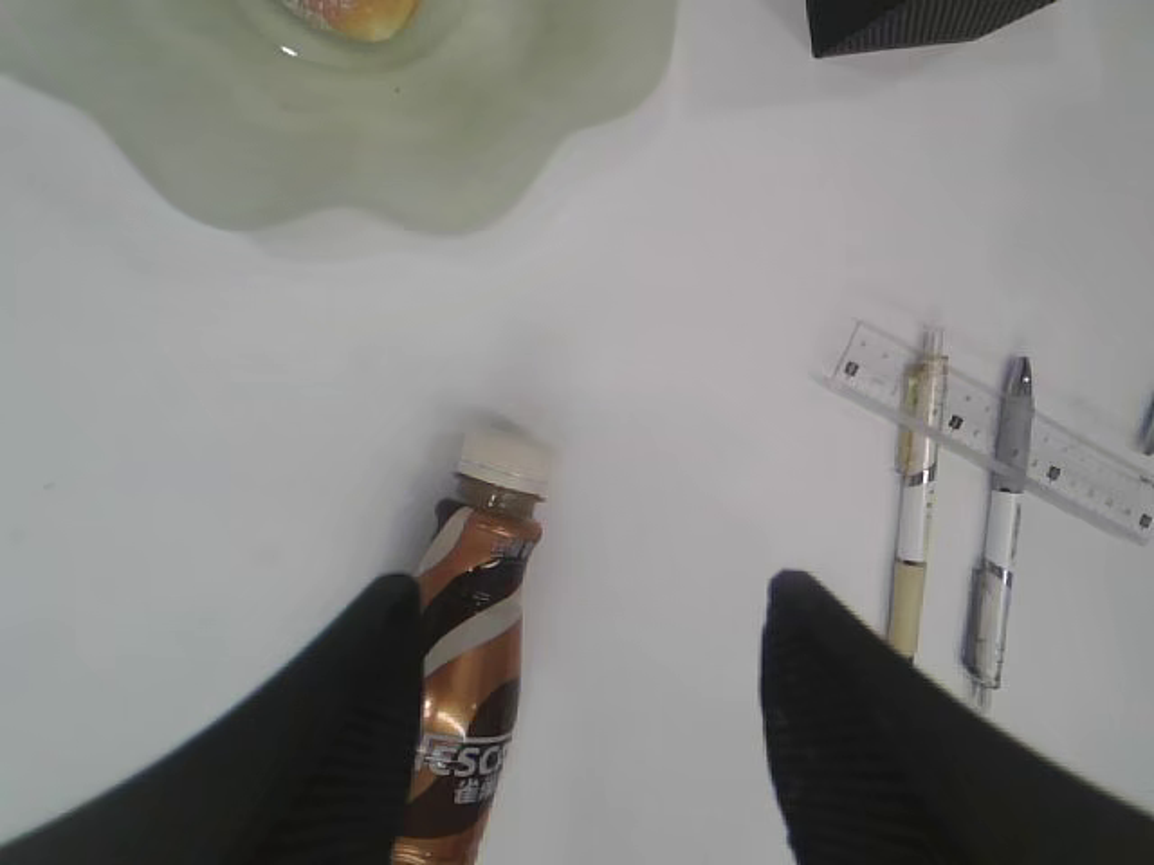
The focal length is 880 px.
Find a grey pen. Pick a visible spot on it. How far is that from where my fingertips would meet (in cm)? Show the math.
Where the fingertips would meet: pixel (595, 637), depth ≈ 12.0 cm
Grey pen: pixel (983, 649), depth ≈ 37.0 cm
Ahead = object depth - fingertip depth = 37.0 - 12.0 = 25.0 cm
Right of the fingertips ≈ 16.5 cm
Down from the fingertips ≈ 7.0 cm
Total distance = √(ahead² + right² + down²) = √(25.0² + 16.5² + 7.0²) = 30.8 cm
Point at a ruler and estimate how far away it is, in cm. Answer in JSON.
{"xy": [1071, 473], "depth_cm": 37.8}
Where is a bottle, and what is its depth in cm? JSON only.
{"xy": [471, 572], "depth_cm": 28.9}
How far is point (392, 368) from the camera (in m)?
0.322
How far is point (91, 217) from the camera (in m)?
0.299
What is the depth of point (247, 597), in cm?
31.8
